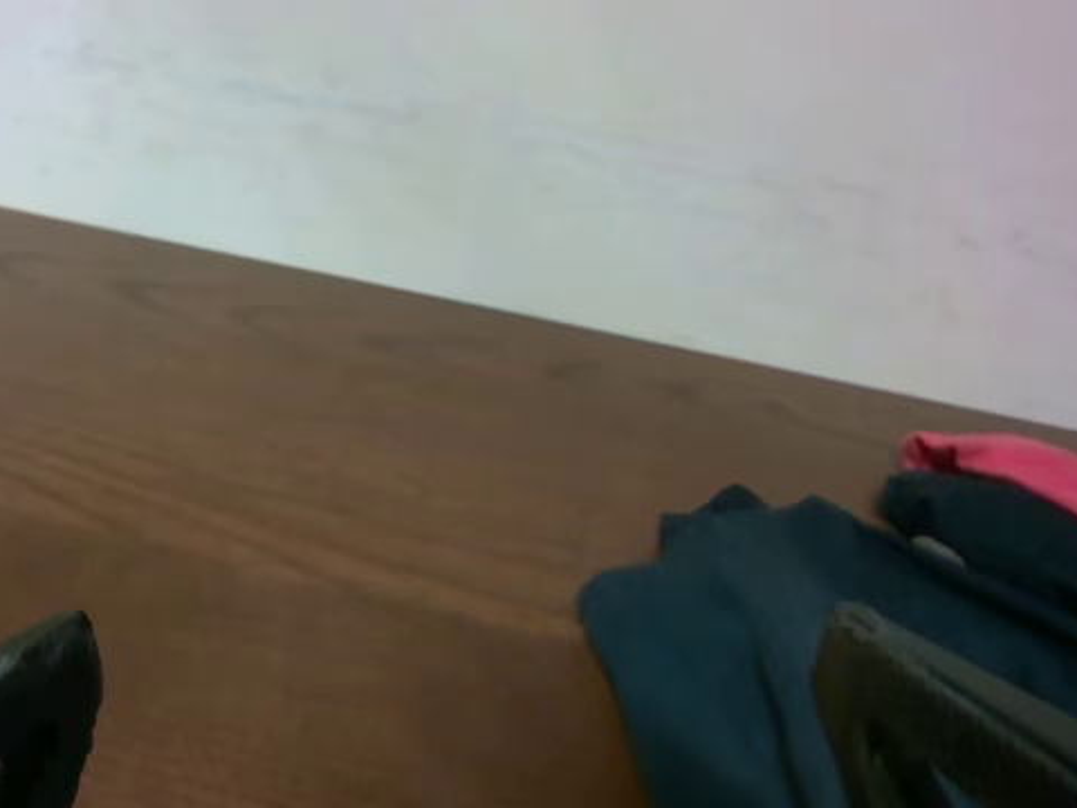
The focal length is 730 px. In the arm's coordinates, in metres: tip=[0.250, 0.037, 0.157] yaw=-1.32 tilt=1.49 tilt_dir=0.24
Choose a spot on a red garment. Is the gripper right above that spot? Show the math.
Red garment: at (1042, 476)
Spot straight below the gripper: below the picture
Error right in the picture: about 0.322 m
Error up in the picture: about 0.247 m
Picture right, in the arm's axes = (cos(yaw), sin(yaw)) = (cos(-1.32), sin(-1.32)) = (0.248, -0.969)
Picture up, in the arm's axes = (-sin(yaw), cos(yaw)) = (0.969, 0.248)
Move = error right * picture right + error up * picture up = 0.322 * (0.248, -0.969) + 0.247 * (0.969, 0.248) = (0.319, -0.251) m
Goal = tip + move = (0.250, 0.037) + (0.319, -0.251) = (0.569, -0.214) m
Length of the move = sqrt(0.319^2 + (-0.251)^2) = 0.406 m
Lined up (within 0.02 m)? 0.406 >= 0.02, so no
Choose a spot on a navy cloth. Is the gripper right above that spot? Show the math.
Navy cloth: at (750, 654)
Spot straight below the gripper: below the picture
Error right in the picture: about 0.124 m
Error up in the picture: about 0.123 m
Picture right, in the arm's axes = (cos(yaw), sin(yaw)) = (cos(-1.32), sin(-1.32)) = (0.248, -0.969)
Picture up, in the arm's axes = (-sin(yaw), cos(yaw)) = (0.969, 0.248)
Move = error right * picture right + error up * picture up = 0.124 * (0.248, -0.969) + 0.123 * (0.969, 0.248) = (0.150, -0.090) m
Goal = tip + move = (0.250, 0.037) + (0.150, -0.090) = (0.400, -0.053) m
Length of the move = sqrt(0.150^2 + (-0.090)^2) = 0.175 m
Lined up (within 0.02 m)? 0.175 >= 0.02, so no
